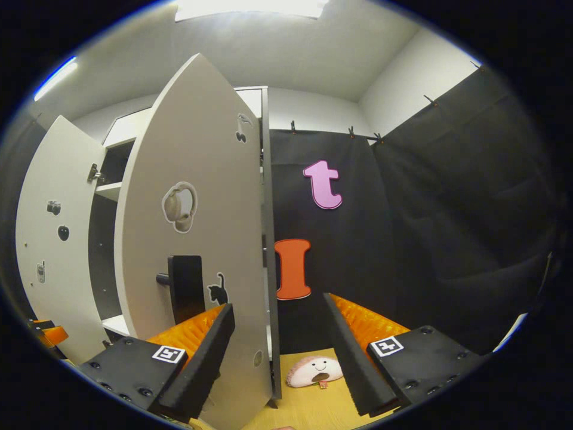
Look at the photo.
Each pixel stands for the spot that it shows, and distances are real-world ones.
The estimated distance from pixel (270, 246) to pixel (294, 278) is 55.3cm.
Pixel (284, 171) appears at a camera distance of 92.3cm.
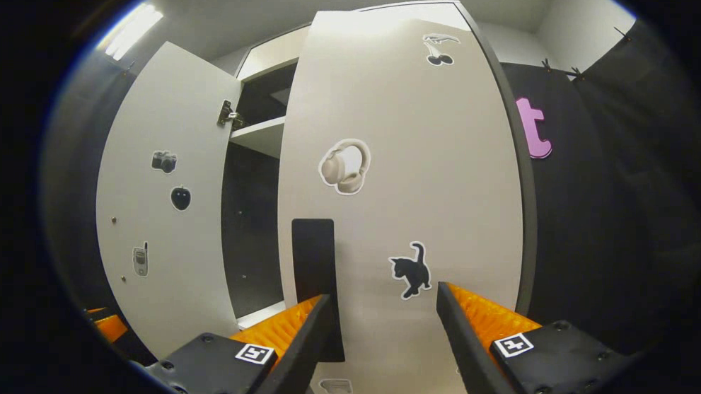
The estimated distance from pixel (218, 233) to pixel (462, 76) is 51.1cm.
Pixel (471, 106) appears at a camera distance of 22.0cm.
